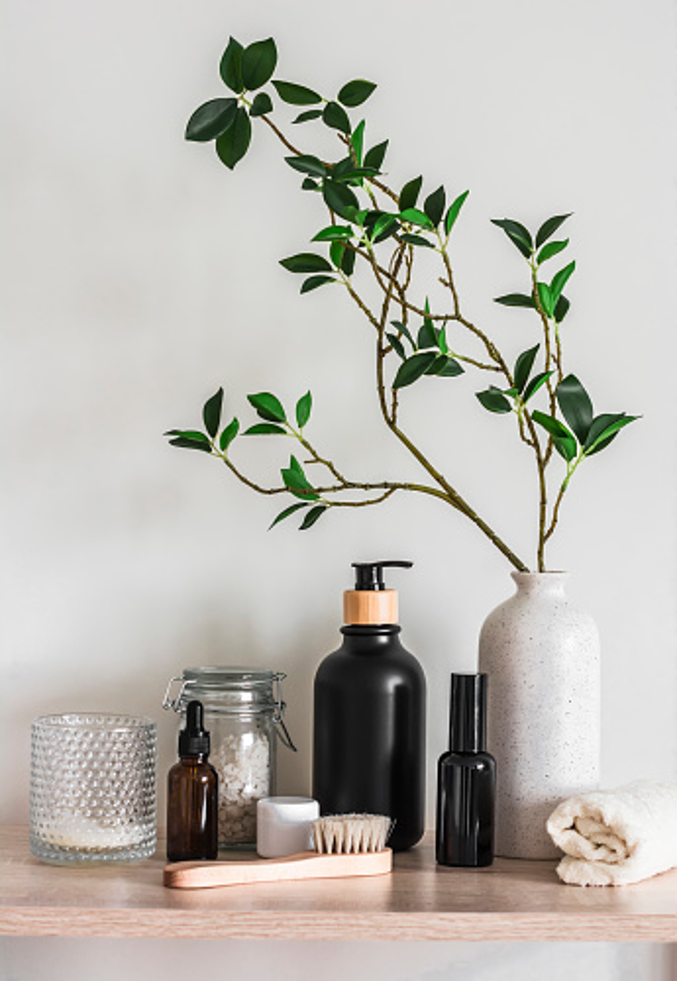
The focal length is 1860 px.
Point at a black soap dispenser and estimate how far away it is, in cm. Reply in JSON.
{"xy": [371, 715], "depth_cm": 125.6}
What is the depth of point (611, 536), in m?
1.389
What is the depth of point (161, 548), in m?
1.380
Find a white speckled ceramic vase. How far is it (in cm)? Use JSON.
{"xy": [540, 709], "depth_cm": 126.1}
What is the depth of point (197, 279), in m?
1.390
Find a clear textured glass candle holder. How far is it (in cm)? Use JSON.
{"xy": [93, 787], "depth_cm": 123.3}
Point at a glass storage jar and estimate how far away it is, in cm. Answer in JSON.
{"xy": [238, 738], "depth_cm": 127.8}
